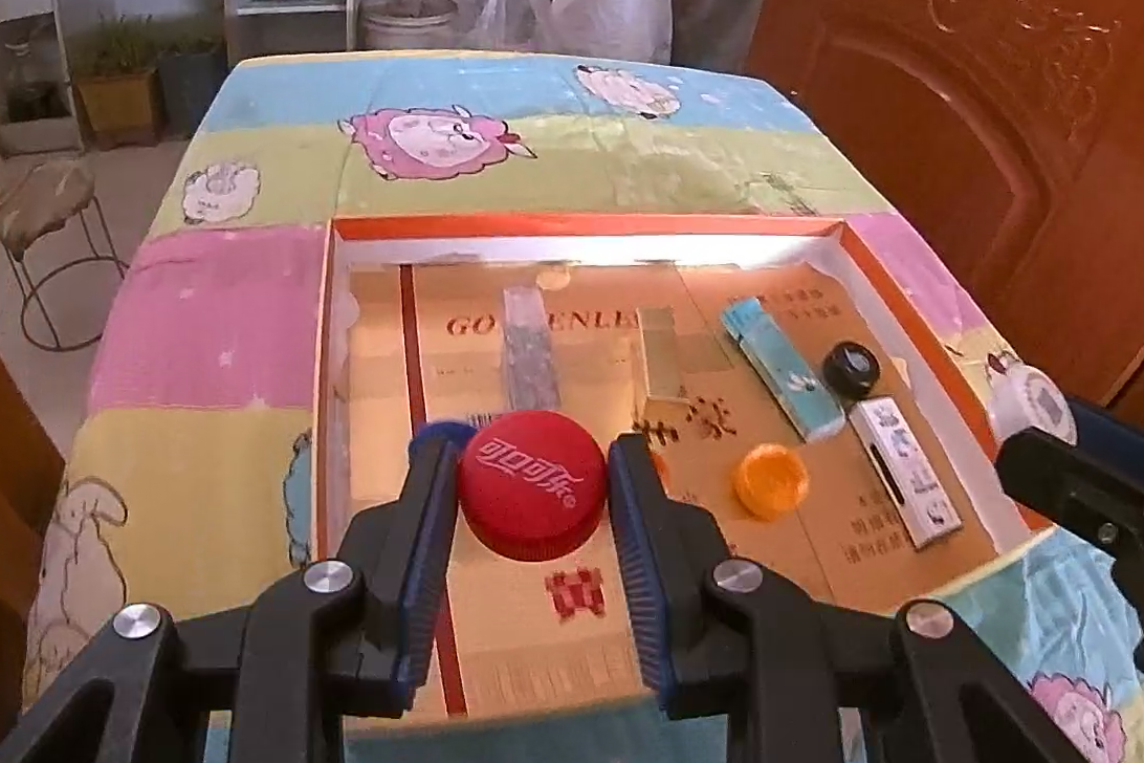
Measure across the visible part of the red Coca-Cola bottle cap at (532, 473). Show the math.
True span: about 3.0 cm
Edges: (532, 410), (532, 563)
Span in pixels = 563 - 410 = 153 px
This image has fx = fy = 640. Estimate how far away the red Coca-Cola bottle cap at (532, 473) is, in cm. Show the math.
Depth = focal length * true span / span in pixels = 640 * 3.0 / 153 = 12.5 cm
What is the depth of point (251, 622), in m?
0.067
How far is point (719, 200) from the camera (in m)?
0.423
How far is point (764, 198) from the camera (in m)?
0.440
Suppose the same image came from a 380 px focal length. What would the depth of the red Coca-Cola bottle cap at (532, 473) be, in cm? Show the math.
Depth = focal length * true span / span in pixels = 380 * 3.0 / 153 = 7.5 cm
